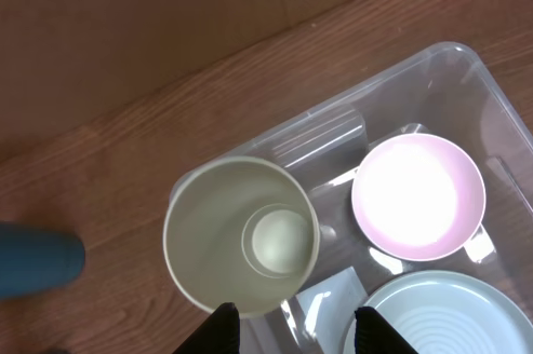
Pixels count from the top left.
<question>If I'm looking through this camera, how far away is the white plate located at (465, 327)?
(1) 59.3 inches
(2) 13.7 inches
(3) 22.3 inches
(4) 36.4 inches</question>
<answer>2</answer>
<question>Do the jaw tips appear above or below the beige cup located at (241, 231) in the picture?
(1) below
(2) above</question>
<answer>1</answer>
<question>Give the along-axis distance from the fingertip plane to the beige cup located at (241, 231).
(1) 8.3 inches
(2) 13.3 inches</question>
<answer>1</answer>
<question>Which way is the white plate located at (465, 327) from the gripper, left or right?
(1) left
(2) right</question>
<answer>2</answer>
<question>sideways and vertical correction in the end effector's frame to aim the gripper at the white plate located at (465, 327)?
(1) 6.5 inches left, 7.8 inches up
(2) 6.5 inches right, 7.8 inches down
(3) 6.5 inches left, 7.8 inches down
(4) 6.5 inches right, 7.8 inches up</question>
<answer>2</answer>
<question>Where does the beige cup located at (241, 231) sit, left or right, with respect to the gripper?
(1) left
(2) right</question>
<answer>1</answer>
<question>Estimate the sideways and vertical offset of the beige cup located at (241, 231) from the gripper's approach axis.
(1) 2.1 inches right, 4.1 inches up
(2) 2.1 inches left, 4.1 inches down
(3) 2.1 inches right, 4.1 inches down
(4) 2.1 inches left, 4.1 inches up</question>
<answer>2</answer>
